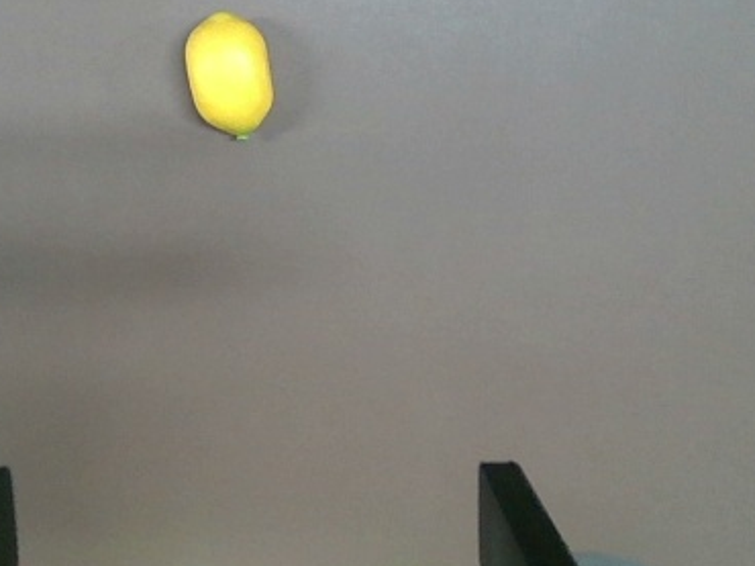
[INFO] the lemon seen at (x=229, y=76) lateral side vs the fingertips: left
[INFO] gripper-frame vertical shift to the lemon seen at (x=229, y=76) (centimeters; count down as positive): -9.1
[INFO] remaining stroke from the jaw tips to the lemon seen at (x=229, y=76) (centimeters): 39.8
